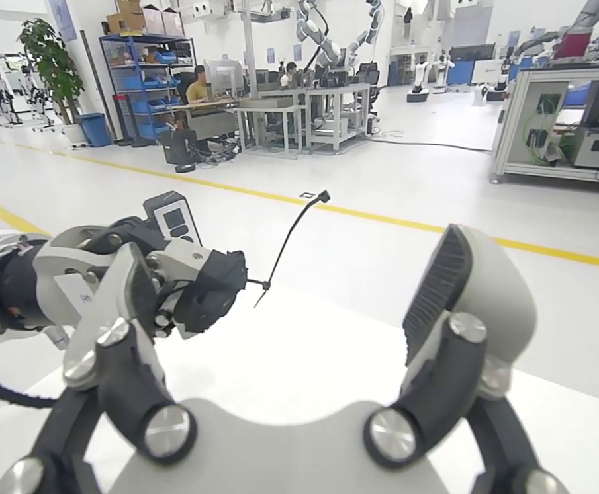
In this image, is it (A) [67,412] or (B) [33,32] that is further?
(B) [33,32]

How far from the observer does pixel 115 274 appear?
95mm

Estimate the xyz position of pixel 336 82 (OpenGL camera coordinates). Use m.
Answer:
(0.476, 2.169, -3.721)

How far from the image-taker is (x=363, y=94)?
13.139ft

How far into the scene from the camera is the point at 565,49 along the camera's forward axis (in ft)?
7.777

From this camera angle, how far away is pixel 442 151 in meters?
3.698

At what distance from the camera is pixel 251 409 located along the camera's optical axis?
1.245ft

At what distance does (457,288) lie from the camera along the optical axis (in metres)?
0.082

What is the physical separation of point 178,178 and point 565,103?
3.873 metres

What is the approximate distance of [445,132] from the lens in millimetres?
4397

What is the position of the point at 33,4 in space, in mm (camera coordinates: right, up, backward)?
(-4999, 4552, -4881)

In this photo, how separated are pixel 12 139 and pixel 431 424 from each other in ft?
24.608

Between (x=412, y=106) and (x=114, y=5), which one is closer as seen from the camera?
(x=114, y=5)

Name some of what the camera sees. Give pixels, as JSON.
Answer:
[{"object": "thin black plastic zip tie", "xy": [325, 198]}]

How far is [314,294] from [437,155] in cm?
283.3

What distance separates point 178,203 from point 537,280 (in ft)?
6.333

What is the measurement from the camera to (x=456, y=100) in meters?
5.906

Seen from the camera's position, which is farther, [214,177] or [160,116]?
[160,116]
